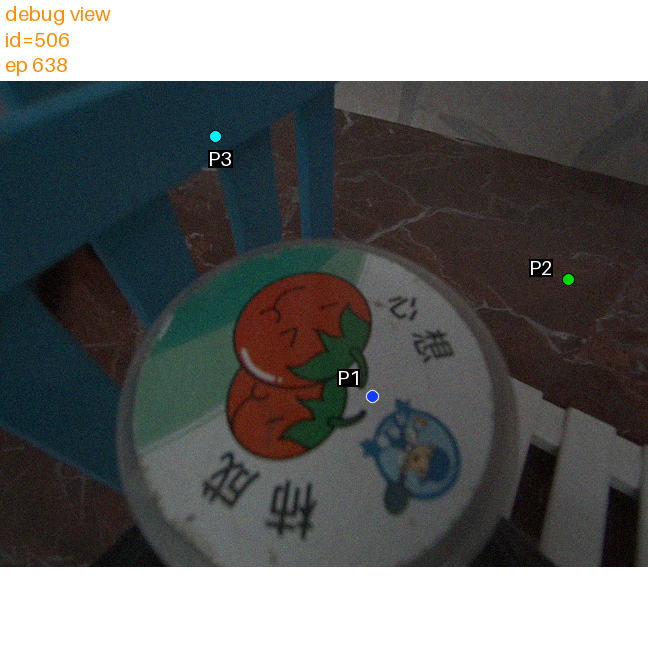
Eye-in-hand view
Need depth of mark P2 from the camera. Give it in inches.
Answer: 9.4 inches
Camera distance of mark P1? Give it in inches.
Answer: 2.7 inches
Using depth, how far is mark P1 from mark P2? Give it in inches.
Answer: 9.4 inches
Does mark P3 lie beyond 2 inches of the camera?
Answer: yes
